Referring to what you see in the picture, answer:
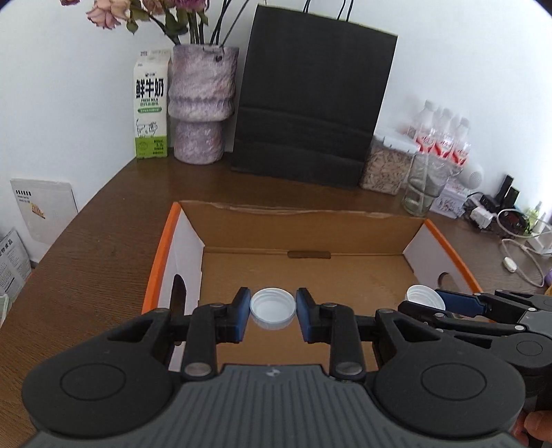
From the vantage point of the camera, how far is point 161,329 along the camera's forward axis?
0.079 m

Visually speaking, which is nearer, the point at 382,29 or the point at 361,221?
the point at 361,221

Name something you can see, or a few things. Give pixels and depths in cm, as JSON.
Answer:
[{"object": "milk carton", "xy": [150, 110], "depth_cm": 43.5}, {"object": "small white bottle cap", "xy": [272, 310], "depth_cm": 13.2}, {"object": "open cardboard box", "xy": [157, 265], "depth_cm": 18.9}, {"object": "black paper bag", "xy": [310, 100], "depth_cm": 41.1}]

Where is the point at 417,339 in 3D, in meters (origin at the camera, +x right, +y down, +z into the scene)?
(0.052, 0.039, 0.077)

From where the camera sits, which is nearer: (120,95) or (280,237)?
(280,237)

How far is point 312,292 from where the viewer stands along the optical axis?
28.6 cm

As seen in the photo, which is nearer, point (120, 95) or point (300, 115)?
point (300, 115)

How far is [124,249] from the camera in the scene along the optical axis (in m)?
0.290

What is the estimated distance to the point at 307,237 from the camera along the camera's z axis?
0.318 meters

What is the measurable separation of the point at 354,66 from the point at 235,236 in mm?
350

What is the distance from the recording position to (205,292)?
261 millimetres

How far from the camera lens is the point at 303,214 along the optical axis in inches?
11.55

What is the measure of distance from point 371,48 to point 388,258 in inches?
14.01

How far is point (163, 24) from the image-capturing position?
311mm

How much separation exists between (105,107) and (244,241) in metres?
0.554

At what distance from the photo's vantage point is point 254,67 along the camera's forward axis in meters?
0.378

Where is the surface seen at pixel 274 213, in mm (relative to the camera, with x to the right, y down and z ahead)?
(0, -20, 288)

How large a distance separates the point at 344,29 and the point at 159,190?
42.6 centimetres
